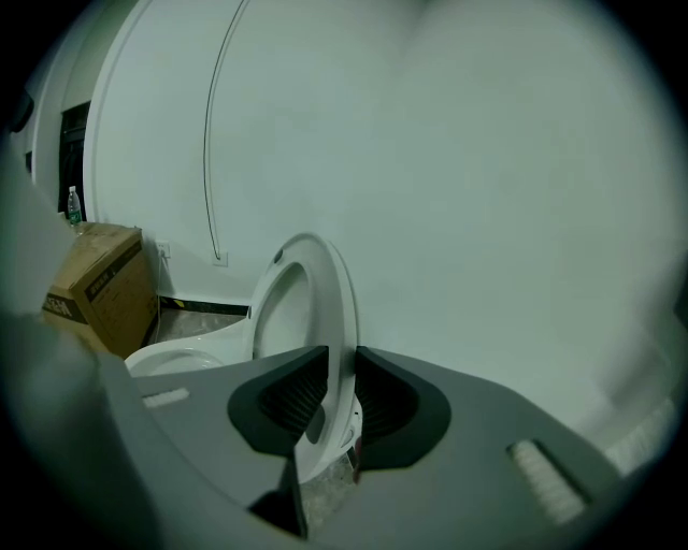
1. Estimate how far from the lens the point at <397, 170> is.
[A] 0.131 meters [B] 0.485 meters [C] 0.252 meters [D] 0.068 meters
[B]
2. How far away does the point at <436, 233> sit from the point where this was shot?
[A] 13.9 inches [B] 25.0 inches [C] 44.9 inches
[A]
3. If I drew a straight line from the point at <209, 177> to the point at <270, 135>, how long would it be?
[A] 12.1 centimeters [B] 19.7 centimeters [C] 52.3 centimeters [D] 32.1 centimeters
[D]
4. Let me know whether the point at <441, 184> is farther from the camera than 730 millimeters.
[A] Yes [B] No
[B]
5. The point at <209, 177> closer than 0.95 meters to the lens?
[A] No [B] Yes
[B]
